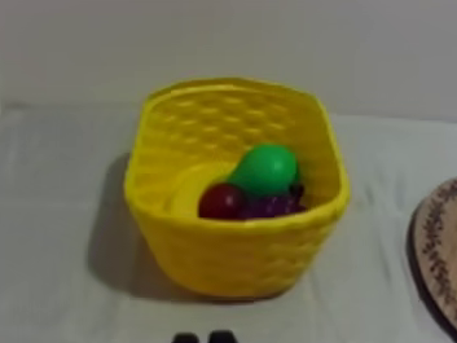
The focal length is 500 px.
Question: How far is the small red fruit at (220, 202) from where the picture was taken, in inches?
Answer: 19 in

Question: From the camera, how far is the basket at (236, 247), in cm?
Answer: 39 cm

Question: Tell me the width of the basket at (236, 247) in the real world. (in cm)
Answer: 19 cm

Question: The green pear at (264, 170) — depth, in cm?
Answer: 50 cm

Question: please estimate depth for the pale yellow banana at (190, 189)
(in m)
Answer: 0.55 m

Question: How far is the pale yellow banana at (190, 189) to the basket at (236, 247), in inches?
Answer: 7 in

